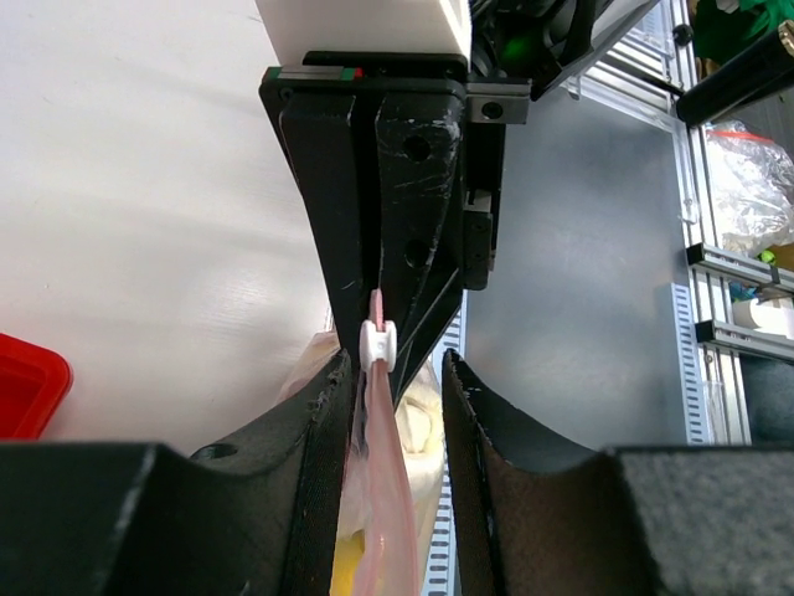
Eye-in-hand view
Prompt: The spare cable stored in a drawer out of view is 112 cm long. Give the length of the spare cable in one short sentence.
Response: The spare cable is 112 cm long.

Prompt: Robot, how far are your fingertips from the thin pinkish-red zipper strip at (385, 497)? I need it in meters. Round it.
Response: 0.04m.

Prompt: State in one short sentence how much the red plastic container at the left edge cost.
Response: The photo doesn't show how much the red container cost, so I can't tell.

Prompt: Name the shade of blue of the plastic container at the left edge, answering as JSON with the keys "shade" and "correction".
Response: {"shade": null, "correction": "The container at the left edge is red, not blue."}

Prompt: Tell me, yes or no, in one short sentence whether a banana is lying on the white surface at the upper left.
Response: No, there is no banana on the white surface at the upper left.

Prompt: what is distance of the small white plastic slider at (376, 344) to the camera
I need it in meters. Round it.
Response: 0.16m.

